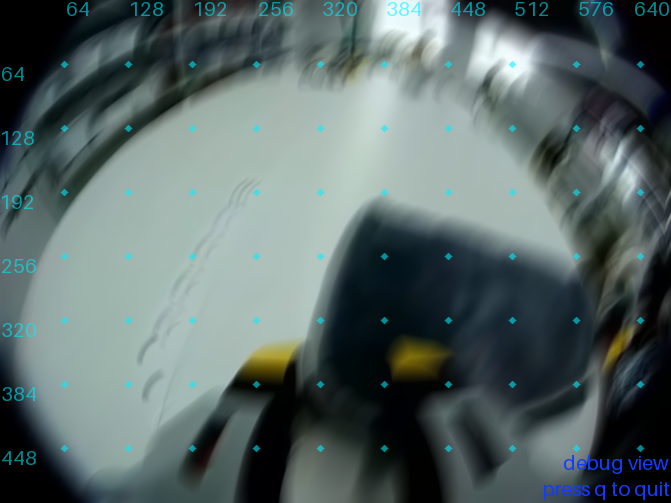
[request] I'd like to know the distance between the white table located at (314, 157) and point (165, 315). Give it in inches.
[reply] 10.7 in.
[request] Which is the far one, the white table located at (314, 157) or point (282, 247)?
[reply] The white table located at (314, 157).
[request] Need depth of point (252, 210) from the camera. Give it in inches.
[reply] 9.1 in.
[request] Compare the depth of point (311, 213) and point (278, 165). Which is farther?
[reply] Point (278, 165).
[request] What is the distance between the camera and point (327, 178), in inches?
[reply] 10.6 in.
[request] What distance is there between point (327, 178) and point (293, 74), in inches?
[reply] 32.5 in.
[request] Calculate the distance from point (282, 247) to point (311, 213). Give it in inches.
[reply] 2.0 in.
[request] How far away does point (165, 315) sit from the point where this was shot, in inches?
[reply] 6.0 in.
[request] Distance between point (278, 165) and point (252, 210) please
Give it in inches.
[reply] 3.6 in.
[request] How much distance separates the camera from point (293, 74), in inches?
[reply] 28.6 in.
